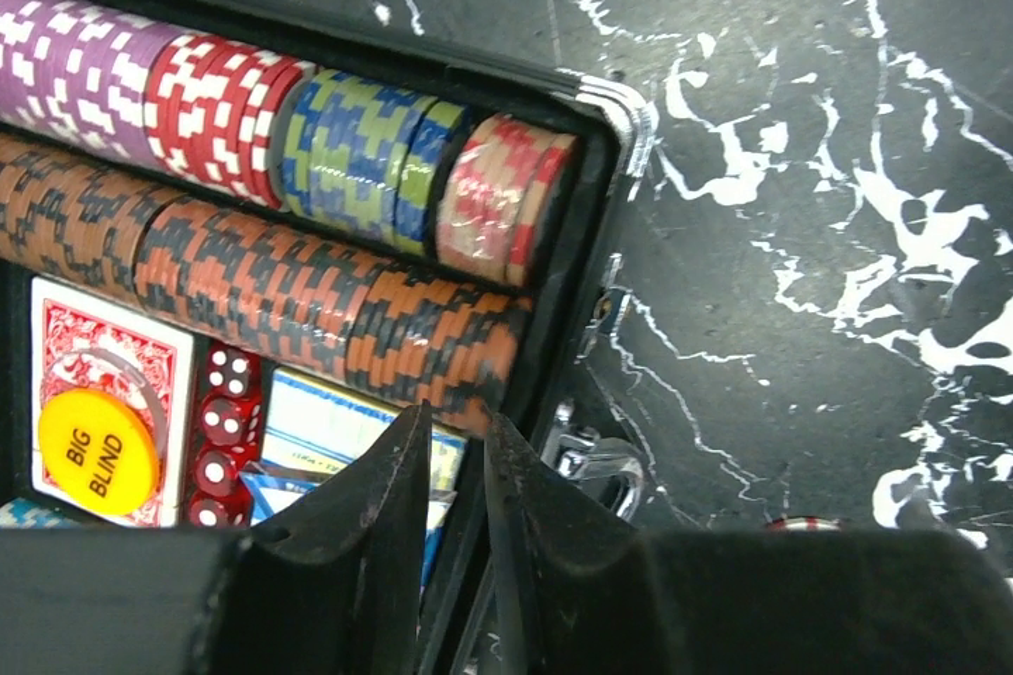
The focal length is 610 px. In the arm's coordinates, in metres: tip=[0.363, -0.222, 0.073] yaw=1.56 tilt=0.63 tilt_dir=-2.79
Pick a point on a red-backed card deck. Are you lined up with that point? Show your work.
Red-backed card deck: pixel (79, 322)
Spot straight below the gripper: (462, 404)
Error right in the picture ~ -0.142 m
Error up in the picture ~ 0.006 m
Picture right, in the arm's axes = (cos(yaw), sin(yaw)) = (cos(1.56), sin(1.56)) = (0.011, 1.000)
Picture up, in the arm's axes = (-sin(yaw), cos(yaw)) = (-1.000, 0.011)
Move = error right * picture right + error up * picture up = -0.142 * (0.011, 1.000) + 0.006 * (-1.000, 0.011) = (-0.008, -0.142) m
New position = tip + move = (0.363, -0.222) + (-0.008, -0.142) = (0.355, -0.364) m
Distance to move = sqrt((-0.008)**2 + (-0.142)**2) = 0.142 m
Lined up (within 0.02 m)? 0.142 >= 0.02, so no
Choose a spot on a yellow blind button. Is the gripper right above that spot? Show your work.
Yellow blind button: pixel (96, 443)
Spot straight below the gripper: (462, 404)
Error right in the picture ~ -0.136 m
Error up in the picture ~ -0.034 m
Picture right, in the arm's axes = (cos(yaw), sin(yaw)) = (cos(1.56), sin(1.56)) = (0.011, 1.000)
Picture up, in the arm's axes = (-sin(yaw), cos(yaw)) = (-1.000, 0.011)
Move = error right * picture right + error up * picture up = -0.136 * (0.011, 1.000) + (-0.034) * (-1.000, 0.011) = (0.033, -0.136) m
New position = tip + move = (0.363, -0.222) + (0.033, -0.136) = (0.396, -0.358) m
Distance to move = sqrt(0.033**2 + (-0.136)**2) = 0.140 m
Lined up (within 0.02 m)? 0.140 >= 0.02, so no
